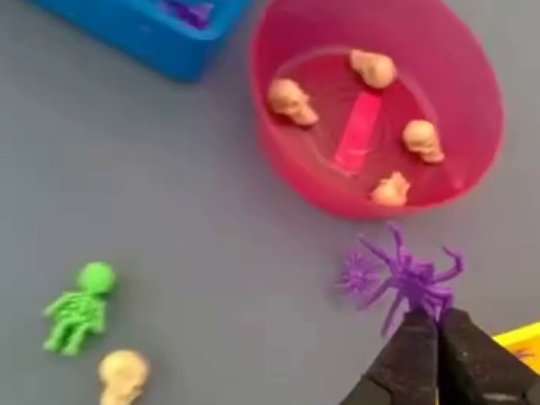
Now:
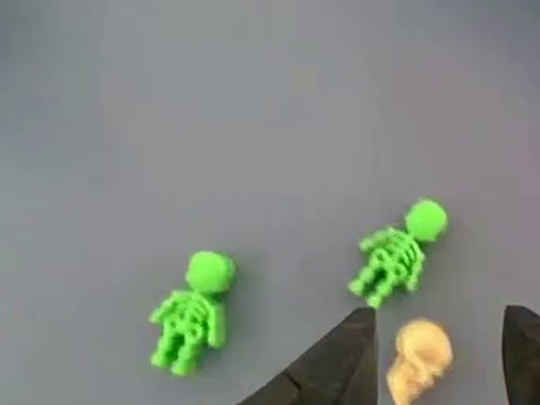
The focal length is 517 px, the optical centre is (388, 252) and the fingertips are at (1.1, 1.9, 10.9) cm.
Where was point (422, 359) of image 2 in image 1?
[121, 379]
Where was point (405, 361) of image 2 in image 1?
[110, 385]
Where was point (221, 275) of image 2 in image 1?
out of view
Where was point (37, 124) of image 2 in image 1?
out of view
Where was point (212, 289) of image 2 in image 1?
out of view
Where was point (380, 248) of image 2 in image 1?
[62, 310]
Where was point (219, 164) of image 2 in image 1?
out of view
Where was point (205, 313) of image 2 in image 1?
out of view
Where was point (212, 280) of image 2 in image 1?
out of view
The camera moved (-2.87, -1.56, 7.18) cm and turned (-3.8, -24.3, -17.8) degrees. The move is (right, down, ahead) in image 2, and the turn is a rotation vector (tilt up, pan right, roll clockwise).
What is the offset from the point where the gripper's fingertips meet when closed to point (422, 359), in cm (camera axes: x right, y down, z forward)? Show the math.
Match in image 1: (121, 379)
Lens distortion: small
Corrected for the turn = (121, 379) rotated by (3.8, 24.3, 17.8) degrees = (342, 286)
Parallax in x = 342 − 422 = -80 px
Pixels from centre = 342 − 388 = -46 px
Depth = (focal length × move right − pixels from centre × move ahead) ÷ parallax = (517 × (-2.87) − (-46) × 7.18) ÷ (-80) = (-1483.79 − (-330.28)) ÷ (-80) = -1153.51 ÷ (-80) = 14.4 cm
Right of the camera = (x − centre x) × depth ÷ focal length = (422 − 388) × 14.4 ÷ 517 = 0.9 cm
Down from the camera = (y − centre y) × depth ÷ focal length = (359 − 252) × 14.4 ÷ 517 = 3.0 cm
From the fingertips = (right, down, depth) − fingertips = (0.9, 3.0, 14.4) − (1.1, 1.9, 10.9) = (-0.2, 1.1, 3.5) cm
Between the fingers? no
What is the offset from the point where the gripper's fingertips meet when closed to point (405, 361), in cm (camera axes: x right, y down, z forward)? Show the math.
Match in image 1: (110, 385)
Lens distortion: small
Corrected for the turn = (110, 385) rotated by (3.8, 24.3, 17.8) degrees = (333, 287)
Parallax in y = 287 − 361 = -74 px
Pixels from centre = 287 − 252 = 35 px
Depth = (focal length × move down − pixels from centre × move ahead) ÷ parallax = (517 × (-1.56) − 35 × 7.18) ÷ (-74) = (-806.52 − 251.3) ÷ (-74) = -1057.82 ÷ (-74) = 14.3 cm
Right of the camera = (x − centre x) × depth ÷ focal length = (405 − 388) × 14.3 ÷ 517 = 0.5 cm
Down from the camera = (y − centre y) × depth ÷ focal length = (361 − 252) × 14.3 ÷ 517 = 3.0 cm
From the fingertips = (right, down, depth) − fingertips = (0.5, 3.0, 14.3) − (1.1, 1.9, 10.9) = (-0.6, 1.1, 3.4) cm
Between the fingers? no
